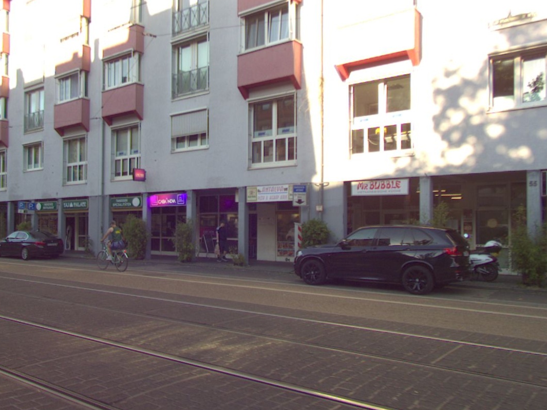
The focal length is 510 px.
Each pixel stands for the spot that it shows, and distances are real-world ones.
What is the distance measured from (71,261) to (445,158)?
928 inches

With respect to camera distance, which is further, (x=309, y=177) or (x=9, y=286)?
(x=309, y=177)

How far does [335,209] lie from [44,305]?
406 inches

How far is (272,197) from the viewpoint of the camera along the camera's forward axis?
63.0 feet

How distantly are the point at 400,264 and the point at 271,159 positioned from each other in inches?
310

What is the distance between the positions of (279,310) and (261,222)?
1139 cm

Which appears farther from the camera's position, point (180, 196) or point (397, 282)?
point (180, 196)

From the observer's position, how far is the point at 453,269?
43.4 feet

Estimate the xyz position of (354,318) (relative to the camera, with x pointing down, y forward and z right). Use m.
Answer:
(2.34, 11.19, 1.68)

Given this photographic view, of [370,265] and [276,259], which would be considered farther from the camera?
[276,259]

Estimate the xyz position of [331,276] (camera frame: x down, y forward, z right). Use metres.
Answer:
(1.95, 14.73, 1.57)

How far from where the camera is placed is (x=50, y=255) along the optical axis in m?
24.2

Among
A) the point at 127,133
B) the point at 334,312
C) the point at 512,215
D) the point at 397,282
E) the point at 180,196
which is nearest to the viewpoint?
the point at 334,312

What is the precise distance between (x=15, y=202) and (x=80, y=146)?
7285 mm

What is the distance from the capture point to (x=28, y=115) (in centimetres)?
2962

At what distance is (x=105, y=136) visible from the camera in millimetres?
24939

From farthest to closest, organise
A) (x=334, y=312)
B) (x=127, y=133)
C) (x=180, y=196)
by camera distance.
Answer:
(x=127, y=133)
(x=180, y=196)
(x=334, y=312)

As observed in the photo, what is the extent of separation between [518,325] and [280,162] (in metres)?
11.0

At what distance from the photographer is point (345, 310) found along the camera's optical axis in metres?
12.5

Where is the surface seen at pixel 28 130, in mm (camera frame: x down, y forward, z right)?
(-4404, 29029, -14652)

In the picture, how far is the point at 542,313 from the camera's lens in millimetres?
12995

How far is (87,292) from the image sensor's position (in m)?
14.6

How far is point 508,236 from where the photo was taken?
19.9 metres
